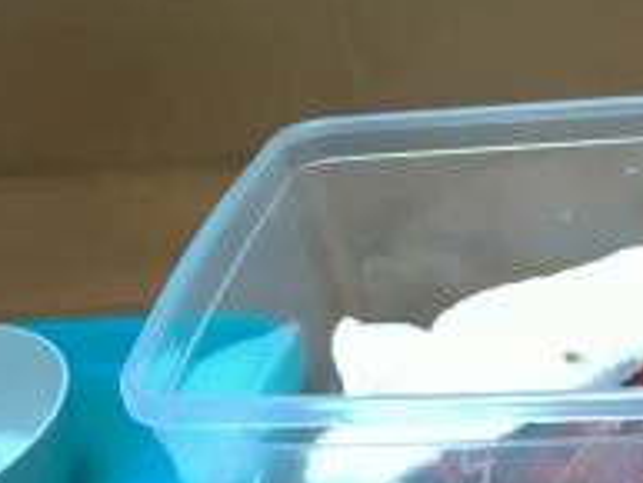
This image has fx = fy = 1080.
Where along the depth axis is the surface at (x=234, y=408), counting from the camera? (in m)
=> 0.286 m
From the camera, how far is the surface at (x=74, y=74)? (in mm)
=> 678 mm
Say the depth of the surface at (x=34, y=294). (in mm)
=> 574 mm
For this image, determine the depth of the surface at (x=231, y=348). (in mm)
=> 353 mm
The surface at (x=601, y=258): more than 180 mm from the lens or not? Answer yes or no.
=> yes
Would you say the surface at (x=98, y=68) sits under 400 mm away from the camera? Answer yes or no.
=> no
